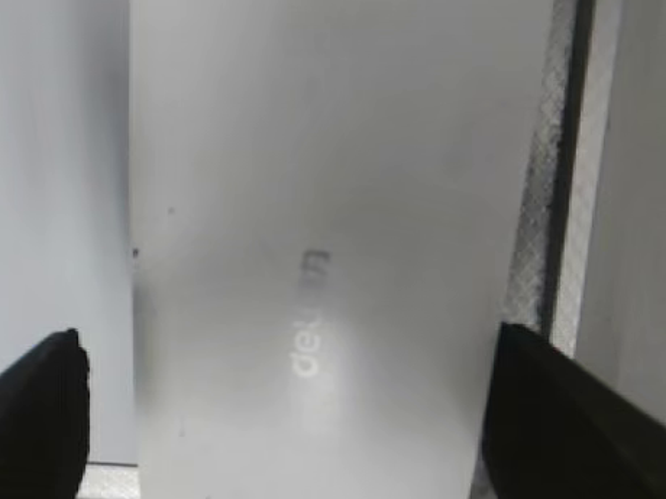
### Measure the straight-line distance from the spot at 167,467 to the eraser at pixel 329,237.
2.1 inches

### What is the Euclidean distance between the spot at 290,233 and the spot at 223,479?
1.9 inches

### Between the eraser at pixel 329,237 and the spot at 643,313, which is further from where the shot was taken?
the spot at 643,313

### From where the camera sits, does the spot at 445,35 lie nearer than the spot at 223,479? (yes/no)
yes

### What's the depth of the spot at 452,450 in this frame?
4.8 inches

